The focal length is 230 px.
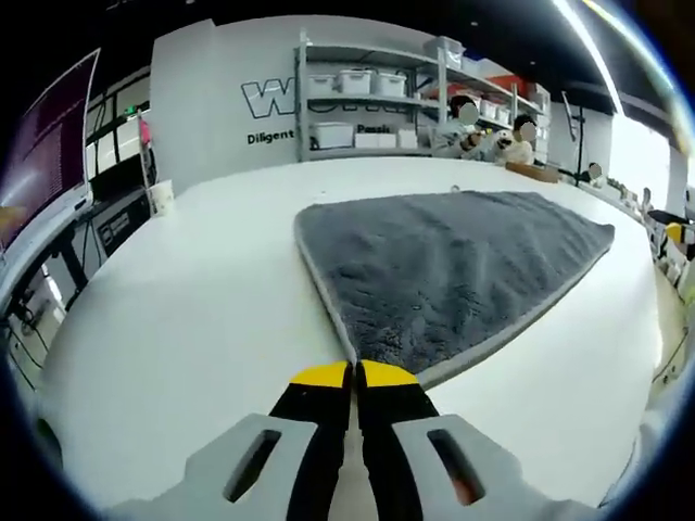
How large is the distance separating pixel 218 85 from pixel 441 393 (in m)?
2.888

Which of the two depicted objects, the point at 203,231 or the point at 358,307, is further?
the point at 203,231

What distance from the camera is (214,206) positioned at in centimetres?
45.5

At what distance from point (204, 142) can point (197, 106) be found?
451mm

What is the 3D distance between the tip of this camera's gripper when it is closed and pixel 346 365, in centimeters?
2.1

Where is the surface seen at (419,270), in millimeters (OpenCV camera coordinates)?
(60, 9, 197)

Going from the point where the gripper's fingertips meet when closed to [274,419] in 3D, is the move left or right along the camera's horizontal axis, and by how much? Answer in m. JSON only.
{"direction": "left", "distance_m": 0.026}

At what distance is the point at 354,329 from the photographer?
5.70 inches

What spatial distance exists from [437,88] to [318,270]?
345.8cm

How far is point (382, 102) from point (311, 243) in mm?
2841

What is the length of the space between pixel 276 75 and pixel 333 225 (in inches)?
104.44

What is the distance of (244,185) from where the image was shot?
2.056ft

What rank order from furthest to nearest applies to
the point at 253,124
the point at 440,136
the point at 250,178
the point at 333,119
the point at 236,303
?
1. the point at 333,119
2. the point at 253,124
3. the point at 440,136
4. the point at 250,178
5. the point at 236,303

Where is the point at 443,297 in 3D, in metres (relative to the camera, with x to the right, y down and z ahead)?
(0.069, 0.028, 0.162)

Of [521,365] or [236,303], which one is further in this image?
[236,303]

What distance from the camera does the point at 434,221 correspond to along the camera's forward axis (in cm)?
29.1

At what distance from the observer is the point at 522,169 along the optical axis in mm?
956

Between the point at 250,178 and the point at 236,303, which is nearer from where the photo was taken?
the point at 236,303

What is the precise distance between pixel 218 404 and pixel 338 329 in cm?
9.7

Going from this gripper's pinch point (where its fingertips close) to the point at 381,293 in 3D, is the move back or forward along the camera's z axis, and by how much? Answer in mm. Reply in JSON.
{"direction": "forward", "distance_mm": 49}

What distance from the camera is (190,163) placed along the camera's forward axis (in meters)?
1.909

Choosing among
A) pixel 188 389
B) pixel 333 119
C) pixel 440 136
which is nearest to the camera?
pixel 188 389

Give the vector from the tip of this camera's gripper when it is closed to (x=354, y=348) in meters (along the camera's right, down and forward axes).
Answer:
(0.004, 0.003, 0.007)

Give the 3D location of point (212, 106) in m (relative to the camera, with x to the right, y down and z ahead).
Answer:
(-1.503, -1.652, 1.723)

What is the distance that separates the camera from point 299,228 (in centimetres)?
29.1

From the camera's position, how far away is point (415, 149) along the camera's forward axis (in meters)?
2.257

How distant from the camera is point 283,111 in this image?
2.086 m
